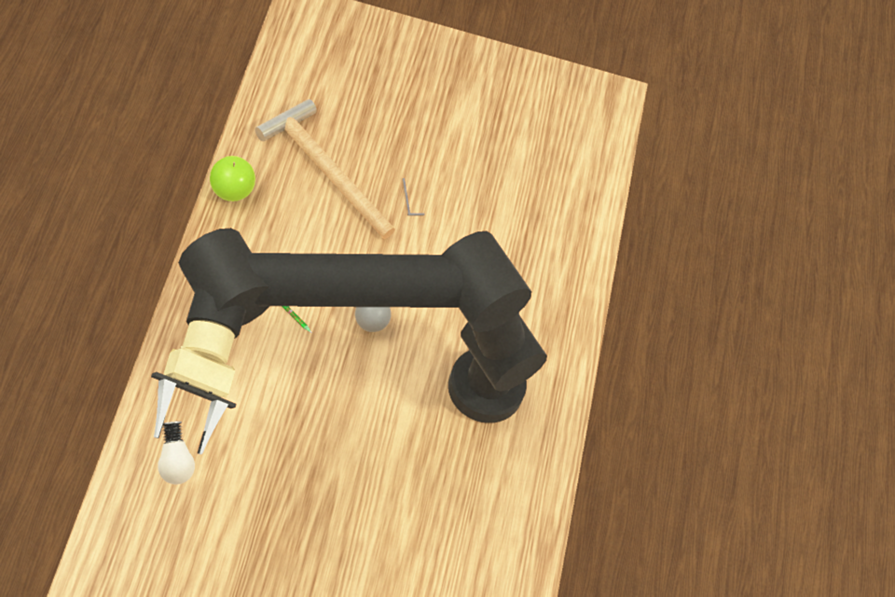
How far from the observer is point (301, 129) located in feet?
8.177

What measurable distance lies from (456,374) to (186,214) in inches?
48.48

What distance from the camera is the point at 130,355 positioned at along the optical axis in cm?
311.6

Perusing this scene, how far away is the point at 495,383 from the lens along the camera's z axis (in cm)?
217.0

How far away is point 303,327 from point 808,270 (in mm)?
1645

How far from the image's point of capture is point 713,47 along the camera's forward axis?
3.877 meters

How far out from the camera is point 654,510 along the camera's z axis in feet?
10.320

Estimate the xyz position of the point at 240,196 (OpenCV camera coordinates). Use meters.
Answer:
(-0.331, -0.164, 2.391)

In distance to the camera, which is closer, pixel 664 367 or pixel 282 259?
pixel 282 259

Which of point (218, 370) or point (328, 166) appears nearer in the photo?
point (218, 370)

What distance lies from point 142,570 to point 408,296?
55.6 centimetres

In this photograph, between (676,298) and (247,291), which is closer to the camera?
(247,291)

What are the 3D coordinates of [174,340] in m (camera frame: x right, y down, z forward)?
(-0.416, 0.063, 2.273)

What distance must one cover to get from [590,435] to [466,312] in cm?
134.3

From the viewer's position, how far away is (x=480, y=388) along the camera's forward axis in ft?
7.406

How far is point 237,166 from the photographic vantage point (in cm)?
237.8

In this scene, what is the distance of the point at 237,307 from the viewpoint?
190.7cm

